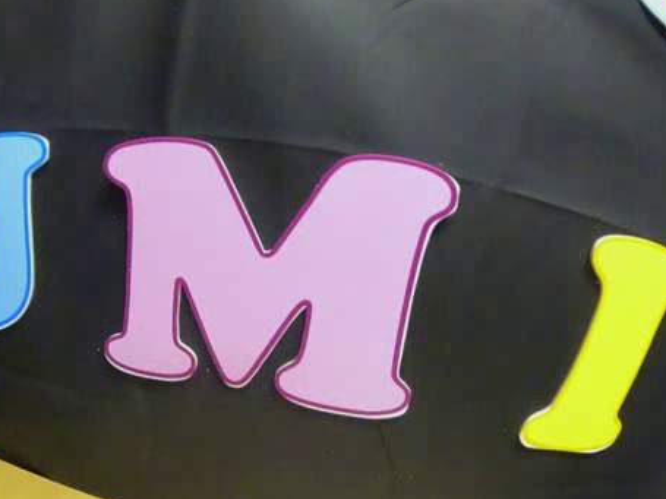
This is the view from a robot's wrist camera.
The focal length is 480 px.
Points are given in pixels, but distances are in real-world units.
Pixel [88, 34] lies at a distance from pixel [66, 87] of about 8.0 centimeters.
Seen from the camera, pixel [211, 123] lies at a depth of 45.3 centimeters.
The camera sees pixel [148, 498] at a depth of 56.8 centimeters.
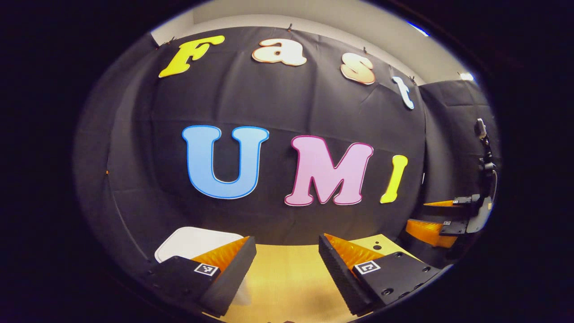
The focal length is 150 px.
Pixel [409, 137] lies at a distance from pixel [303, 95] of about 66.8 centimeters.
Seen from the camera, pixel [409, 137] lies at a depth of 59.9 centimeters.
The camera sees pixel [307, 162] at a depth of 53.5 centimeters.
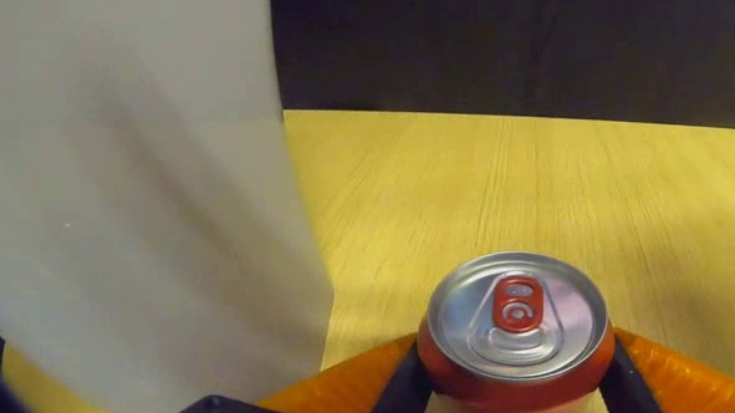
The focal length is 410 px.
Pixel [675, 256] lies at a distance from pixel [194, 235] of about 32.8 centimeters.
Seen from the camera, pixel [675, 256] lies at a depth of 24.7 centimeters.
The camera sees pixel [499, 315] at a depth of 11.4 centimeters.
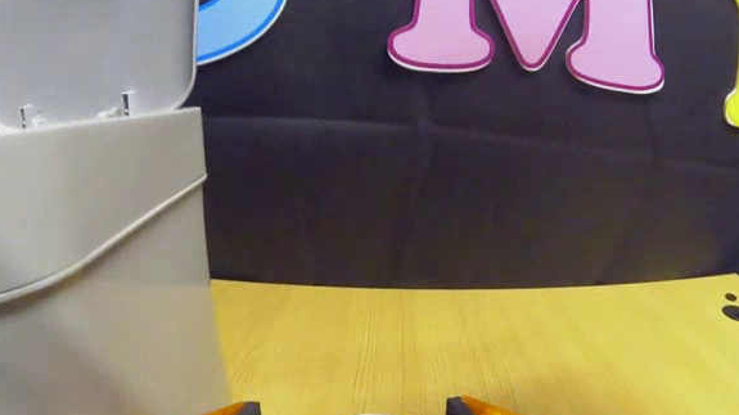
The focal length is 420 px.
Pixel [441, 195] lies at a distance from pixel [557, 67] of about 23.2 centimeters.
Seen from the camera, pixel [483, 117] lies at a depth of 45.8 centimeters.
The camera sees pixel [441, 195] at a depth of 50.9 centimeters.
